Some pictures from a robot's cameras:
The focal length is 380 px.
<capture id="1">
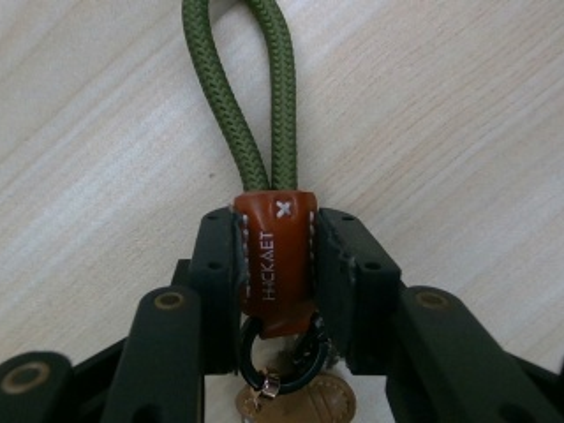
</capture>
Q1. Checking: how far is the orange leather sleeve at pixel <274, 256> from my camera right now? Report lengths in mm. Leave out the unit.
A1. 90

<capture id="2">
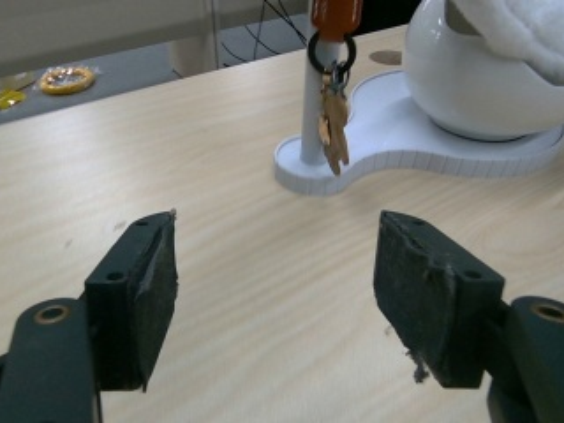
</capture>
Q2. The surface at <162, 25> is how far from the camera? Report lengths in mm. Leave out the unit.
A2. 1474

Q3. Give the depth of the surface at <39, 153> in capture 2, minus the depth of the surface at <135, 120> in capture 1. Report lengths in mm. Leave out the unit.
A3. 192

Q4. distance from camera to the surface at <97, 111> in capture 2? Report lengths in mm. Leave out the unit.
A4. 366

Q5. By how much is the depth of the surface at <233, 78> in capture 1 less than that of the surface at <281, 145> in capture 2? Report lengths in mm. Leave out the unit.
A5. 178

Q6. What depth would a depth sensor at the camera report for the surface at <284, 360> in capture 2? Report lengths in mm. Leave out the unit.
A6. 177

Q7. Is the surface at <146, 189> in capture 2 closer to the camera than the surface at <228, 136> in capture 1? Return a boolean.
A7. false

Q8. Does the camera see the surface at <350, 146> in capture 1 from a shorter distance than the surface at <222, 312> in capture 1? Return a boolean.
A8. false

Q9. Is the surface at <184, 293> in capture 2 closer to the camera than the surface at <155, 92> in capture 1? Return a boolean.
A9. false

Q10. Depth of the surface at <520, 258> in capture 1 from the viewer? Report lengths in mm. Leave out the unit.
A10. 125

